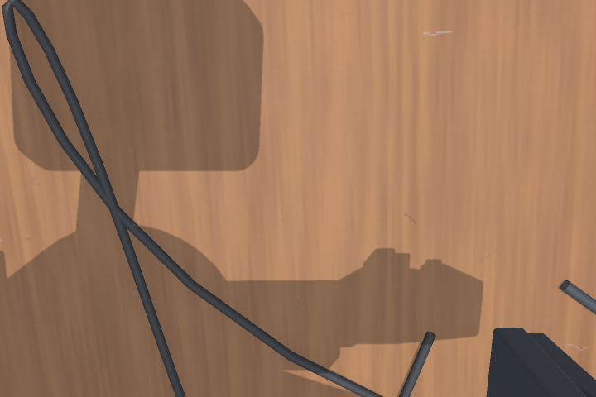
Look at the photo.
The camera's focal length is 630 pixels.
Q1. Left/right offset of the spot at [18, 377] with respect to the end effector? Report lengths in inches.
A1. left 3

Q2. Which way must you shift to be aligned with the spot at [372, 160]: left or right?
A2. right

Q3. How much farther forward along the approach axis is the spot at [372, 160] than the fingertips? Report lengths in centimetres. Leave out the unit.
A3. 7

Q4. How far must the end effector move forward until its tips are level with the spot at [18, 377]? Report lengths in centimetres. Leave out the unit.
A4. 7

